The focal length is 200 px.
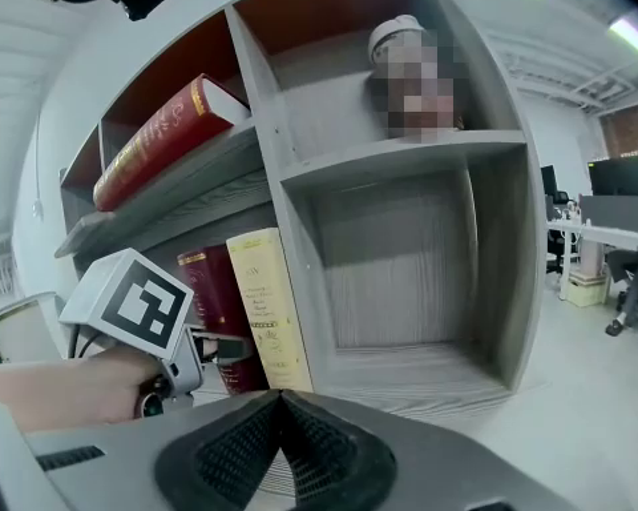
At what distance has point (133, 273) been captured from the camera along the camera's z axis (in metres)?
0.101

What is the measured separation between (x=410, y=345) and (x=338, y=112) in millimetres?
386

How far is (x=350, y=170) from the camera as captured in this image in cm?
20.2

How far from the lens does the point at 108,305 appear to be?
78 millimetres

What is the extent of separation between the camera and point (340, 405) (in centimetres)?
8.0

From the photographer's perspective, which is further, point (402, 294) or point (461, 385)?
point (402, 294)

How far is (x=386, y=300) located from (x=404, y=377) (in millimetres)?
120

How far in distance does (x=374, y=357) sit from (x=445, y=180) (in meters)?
0.290

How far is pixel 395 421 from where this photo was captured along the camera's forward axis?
64 mm

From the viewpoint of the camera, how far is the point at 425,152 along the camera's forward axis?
174mm

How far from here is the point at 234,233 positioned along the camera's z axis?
0.348 m

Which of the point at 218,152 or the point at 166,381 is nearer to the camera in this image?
the point at 166,381

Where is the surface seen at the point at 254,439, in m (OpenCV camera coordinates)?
(-0.026, 0.080, 0.062)

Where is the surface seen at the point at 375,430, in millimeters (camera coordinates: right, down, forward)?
(24, 63, 57)

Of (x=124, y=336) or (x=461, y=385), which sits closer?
(x=124, y=336)

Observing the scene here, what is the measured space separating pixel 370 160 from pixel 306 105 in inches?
7.73

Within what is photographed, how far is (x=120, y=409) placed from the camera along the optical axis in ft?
0.232

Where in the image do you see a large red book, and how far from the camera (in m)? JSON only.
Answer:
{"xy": [162, 133], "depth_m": 0.159}
